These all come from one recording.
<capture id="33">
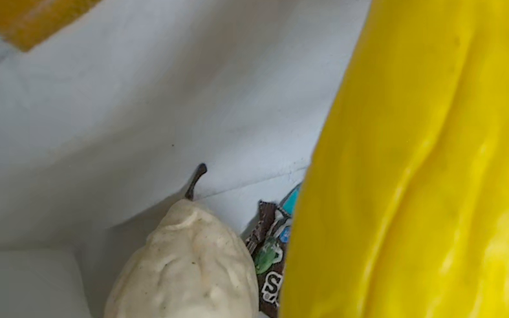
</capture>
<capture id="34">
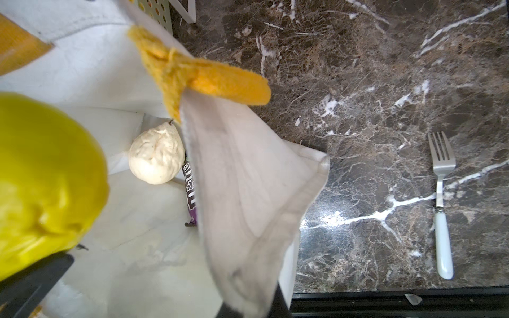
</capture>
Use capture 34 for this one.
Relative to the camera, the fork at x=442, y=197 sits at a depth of two hundred thirty-five millimetres.
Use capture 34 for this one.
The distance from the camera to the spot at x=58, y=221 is seventy-nine millimetres.
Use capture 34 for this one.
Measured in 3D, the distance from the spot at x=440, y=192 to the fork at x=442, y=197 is eight millimetres.
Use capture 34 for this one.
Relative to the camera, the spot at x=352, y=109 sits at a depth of two hundred forty-nine millimetres.
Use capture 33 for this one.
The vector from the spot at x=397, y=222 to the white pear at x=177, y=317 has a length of one hundred seventy-five millimetres.
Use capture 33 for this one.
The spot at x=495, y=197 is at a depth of fifty-seven millimetres.
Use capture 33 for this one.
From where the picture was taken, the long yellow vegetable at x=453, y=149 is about fifty-eight millimetres away.
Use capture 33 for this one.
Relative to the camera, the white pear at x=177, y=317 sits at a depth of two hundred eighteen millimetres.
